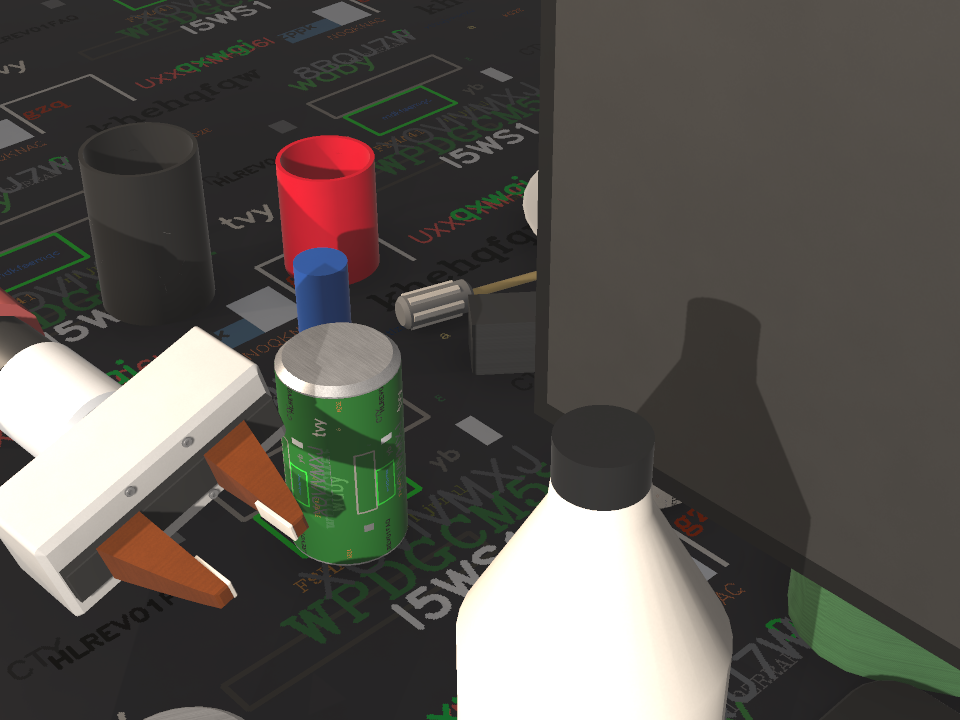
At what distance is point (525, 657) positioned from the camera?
476 millimetres

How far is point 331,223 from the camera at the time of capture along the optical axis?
1.08m

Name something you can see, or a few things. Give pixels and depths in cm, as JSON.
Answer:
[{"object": "can", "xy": [344, 440], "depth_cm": 81.9}]

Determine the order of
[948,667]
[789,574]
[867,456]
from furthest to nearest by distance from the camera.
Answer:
[789,574] > [948,667] > [867,456]

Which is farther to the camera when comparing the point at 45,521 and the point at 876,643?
the point at 876,643

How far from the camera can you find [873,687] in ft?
2.58

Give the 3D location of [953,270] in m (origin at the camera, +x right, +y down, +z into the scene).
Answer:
(0.166, -0.031, 0.557)

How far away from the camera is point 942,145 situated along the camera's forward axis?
1.769 feet

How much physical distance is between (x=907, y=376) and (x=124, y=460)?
0.34 m

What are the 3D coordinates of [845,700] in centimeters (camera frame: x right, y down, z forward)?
(17.9, 16.6, 77.9)

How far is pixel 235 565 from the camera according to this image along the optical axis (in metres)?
0.88

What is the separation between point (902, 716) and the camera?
770mm

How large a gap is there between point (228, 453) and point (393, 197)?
0.52m

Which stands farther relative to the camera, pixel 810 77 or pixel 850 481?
pixel 850 481

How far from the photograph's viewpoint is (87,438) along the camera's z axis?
2.380 ft

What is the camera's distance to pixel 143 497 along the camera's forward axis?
0.72m

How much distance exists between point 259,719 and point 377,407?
0.544 ft

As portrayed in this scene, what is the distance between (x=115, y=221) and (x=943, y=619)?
60.7cm
